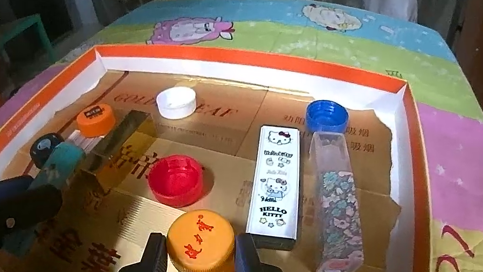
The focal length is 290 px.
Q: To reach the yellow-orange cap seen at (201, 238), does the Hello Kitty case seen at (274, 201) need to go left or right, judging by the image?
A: left
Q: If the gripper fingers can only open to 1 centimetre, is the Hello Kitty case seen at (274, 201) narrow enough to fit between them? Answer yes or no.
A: no
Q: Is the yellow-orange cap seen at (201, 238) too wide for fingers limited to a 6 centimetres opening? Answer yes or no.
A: no
